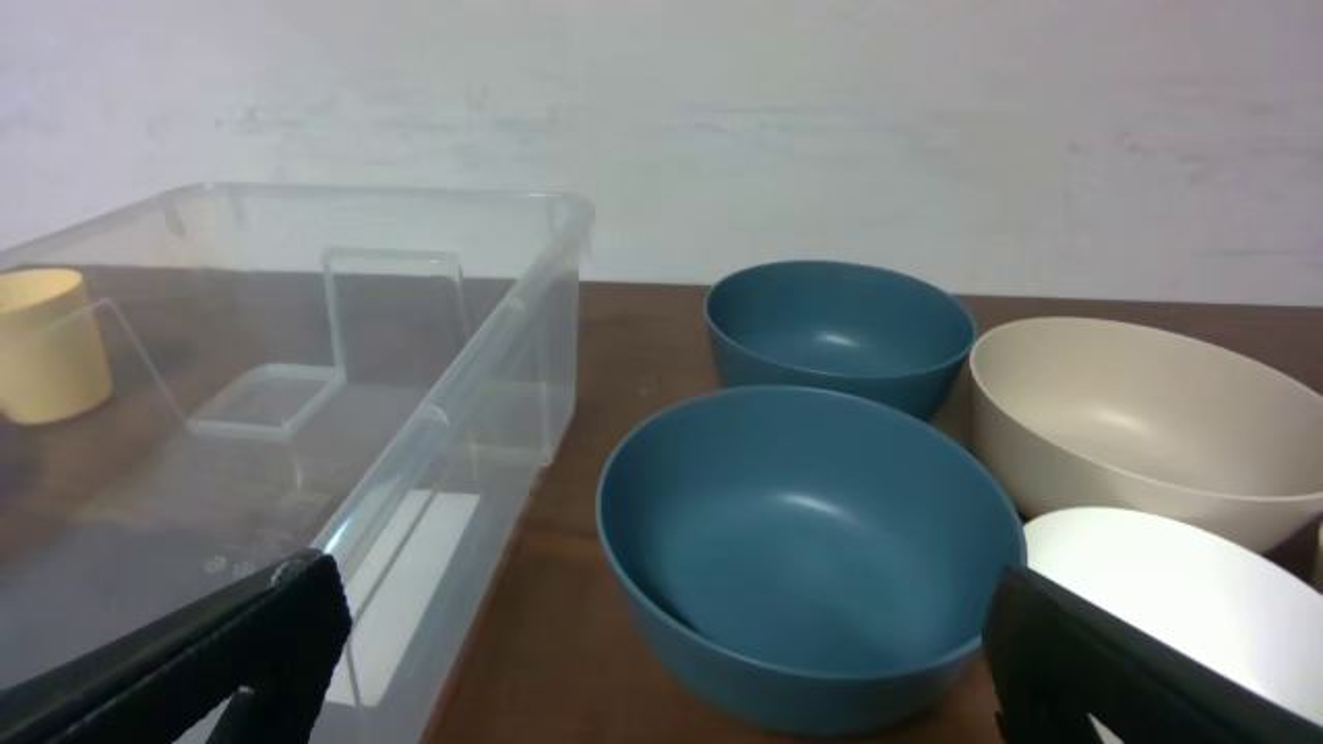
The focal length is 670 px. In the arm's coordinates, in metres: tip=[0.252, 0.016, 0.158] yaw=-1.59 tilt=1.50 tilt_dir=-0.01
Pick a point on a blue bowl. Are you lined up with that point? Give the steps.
Blue bowl: pixel (811, 530)
Going straight down, the gripper lands: below the picture
Error right in the picture ≈ 0.068 m
Error up in the picture ≈ 0.190 m
Picture right, in the arm's axes = (cos(yaw), sin(yaw)) = (cos(-1.59), sin(-1.59)) = (-0.019, -1.000)
Picture up, in the arm's axes = (-sin(yaw), cos(yaw)) = (1.000, -0.019)
Move = error right * picture right + error up * picture up = 0.068 * (-0.019, -1.000) + 0.190 * (1.000, -0.019) = (0.189, -0.072) m
New position = tip + move = (0.252, 0.016) + (0.189, -0.072) = (0.441, -0.056) m
Distance to move = sqrt(0.189^2 + (-0.072)^2) = 0.202 m
Lined up (within 0.02 m)? 0.202 >= 0.02, so no
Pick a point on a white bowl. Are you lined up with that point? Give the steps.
White bowl: pixel (1131, 420)
Going straight down, the gripper lands: below the picture
Error right in the picture ≈ 0.284 m
Error up in the picture ≈ 0.281 m
Picture right, in the arm's axes = (cos(yaw), sin(yaw)) = (cos(-1.59), sin(-1.59)) = (-0.019, -1.000)
Picture up, in the arm's axes = (-sin(yaw), cos(yaw)) = (1.000, -0.019)
Move = error right * picture right + error up * picture up = 0.284 * (-0.019, -1.000) + 0.281 * (1.000, -0.019) = (0.276, -0.289) m
New position = tip + move = (0.252, 0.016) + (0.276, -0.289) = (0.528, -0.273) m
Distance to move = sqrt(0.276^2 + (-0.289)^2) = 0.400 m
Lined up (within 0.02 m)? 0.400 >= 0.02, so no
